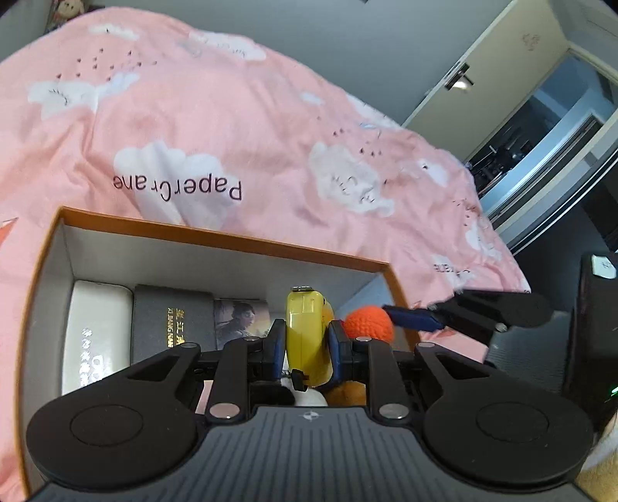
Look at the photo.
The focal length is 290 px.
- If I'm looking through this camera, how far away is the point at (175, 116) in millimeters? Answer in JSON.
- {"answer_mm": 305}
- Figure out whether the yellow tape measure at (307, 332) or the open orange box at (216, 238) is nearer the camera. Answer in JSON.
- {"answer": "yellow tape measure"}
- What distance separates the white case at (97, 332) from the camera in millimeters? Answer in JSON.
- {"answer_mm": 177}
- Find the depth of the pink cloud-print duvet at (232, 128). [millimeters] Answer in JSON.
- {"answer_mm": 335}
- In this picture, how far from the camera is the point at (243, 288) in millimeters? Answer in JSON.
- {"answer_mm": 261}
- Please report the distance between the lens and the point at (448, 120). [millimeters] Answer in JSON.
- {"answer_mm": 1823}
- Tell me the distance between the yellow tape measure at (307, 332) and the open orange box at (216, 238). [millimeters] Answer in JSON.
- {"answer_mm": 102}
